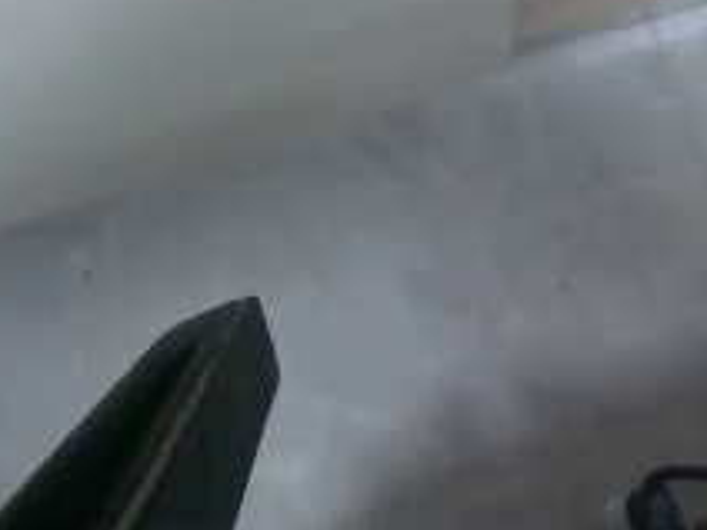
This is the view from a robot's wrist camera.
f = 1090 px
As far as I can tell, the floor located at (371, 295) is 28 inches from the camera.
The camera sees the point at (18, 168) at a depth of 23 inches.
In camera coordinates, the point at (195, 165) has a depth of 25 inches.
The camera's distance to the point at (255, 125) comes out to 24 inches.
